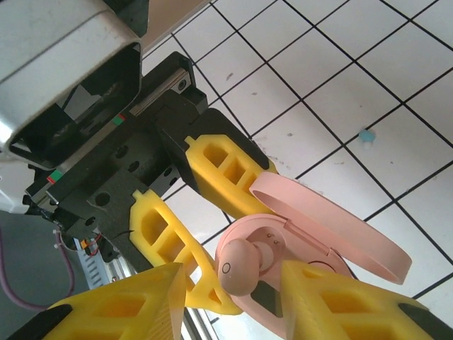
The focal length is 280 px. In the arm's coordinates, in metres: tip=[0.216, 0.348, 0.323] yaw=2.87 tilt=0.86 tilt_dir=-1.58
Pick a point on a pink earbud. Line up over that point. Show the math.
Pink earbud: pixel (243, 258)
Spot straight below the gripper: (239, 276)
Gap right in the picture ≈ 0.002 m
Gap up in the picture ≈ 0.006 m
Picture right, in the arm's axes = (cos(yaw), sin(yaw)) = (cos(2.87), sin(2.87)) = (-0.963, 0.268)
Picture up, in the arm's axes = (-sin(yaw), cos(yaw)) = (-0.268, -0.963)
Move = gap right × picture right + gap up × picture up = 0.002 × (-0.963, 0.268) + 0.006 × (-0.268, -0.963) = (-0.004, -0.005) m
Target = tip + move = (0.216, 0.348) + (-0.004, -0.005) = (0.212, 0.343) m
Distance to move = √((-0.004)² + (-0.005)²) = 0.006 m
Already lined up (within 0.02 m)? 0.006 < 0.02, so yes
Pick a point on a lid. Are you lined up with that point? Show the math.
Lid: pixel (343, 233)
Spot straight below the gripper: (239, 276)
Gap right in the picture ≈ 0.036 m
Gap up in the picture ≈ 0.011 m
Picture right, in the arm's axes = (cos(yaw), sin(yaw)) = (cos(2.87), sin(2.87)) = (-0.963, 0.268)
Picture up, in the arm's axes = (-sin(yaw), cos(yaw)) = (-0.268, -0.963)
Move = gap right × picture right + gap up × picture up = 0.036 × (-0.963, 0.268) + 0.011 × (-0.268, -0.963) = (-0.038, -0.001) m
Target = tip + move = (0.216, 0.348) + (-0.038, -0.001) = (0.178, 0.347) m
Distance to move = √((-0.038)² + (-0.001)²) = 0.038 m
Lined up (within 0.02 m)? 0.038 ≥ 0.02, so no
